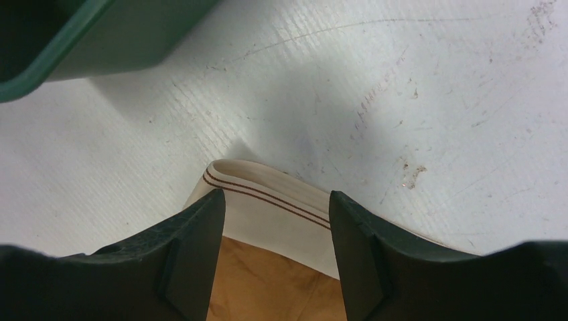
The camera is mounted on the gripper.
- the green tray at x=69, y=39 fingertip range: 103mm.
